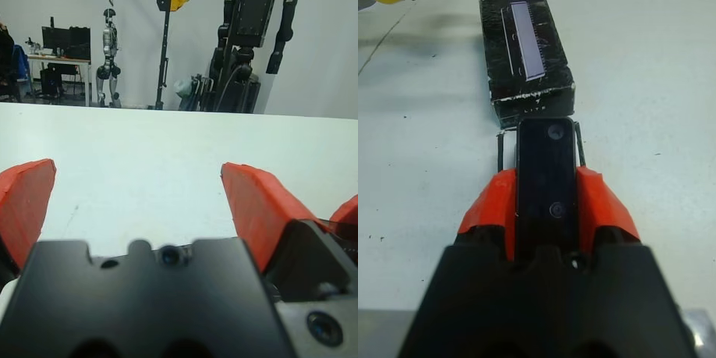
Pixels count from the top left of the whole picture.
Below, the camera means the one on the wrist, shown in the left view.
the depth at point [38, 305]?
4.2 cm.
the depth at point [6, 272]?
7.5 cm.
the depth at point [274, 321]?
4.6 cm.
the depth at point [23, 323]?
3.9 cm.
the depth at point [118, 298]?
4.5 cm.
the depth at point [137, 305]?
4.5 cm.
